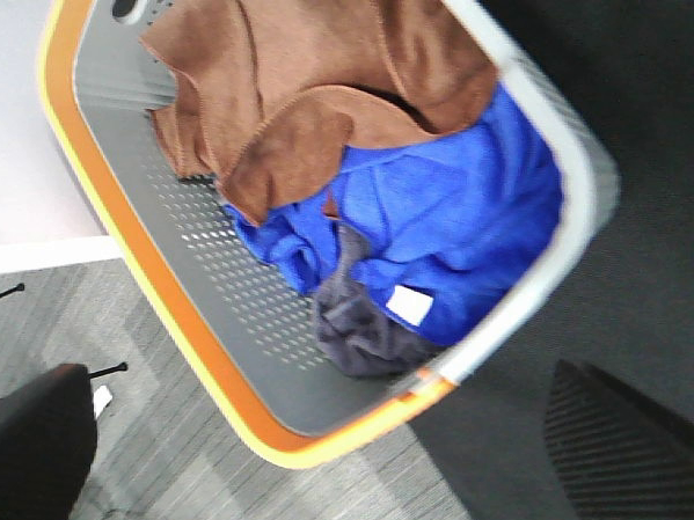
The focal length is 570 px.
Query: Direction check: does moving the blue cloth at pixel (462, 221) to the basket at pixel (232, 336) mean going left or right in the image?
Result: left
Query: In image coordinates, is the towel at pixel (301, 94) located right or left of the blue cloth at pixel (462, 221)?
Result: left
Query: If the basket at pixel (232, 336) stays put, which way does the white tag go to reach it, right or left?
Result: left
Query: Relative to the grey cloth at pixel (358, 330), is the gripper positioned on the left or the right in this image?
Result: left
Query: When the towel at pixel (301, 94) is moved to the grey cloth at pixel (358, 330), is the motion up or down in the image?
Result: down
